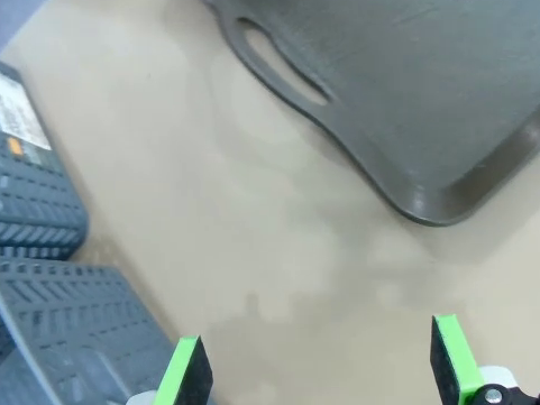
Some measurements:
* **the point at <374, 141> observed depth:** 9.4 inches
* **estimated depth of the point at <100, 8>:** 11.9 inches
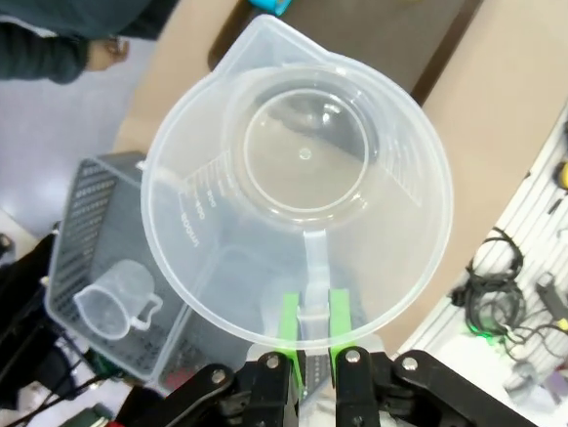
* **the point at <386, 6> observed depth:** 16.6 inches
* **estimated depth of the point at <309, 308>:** 5.0 inches
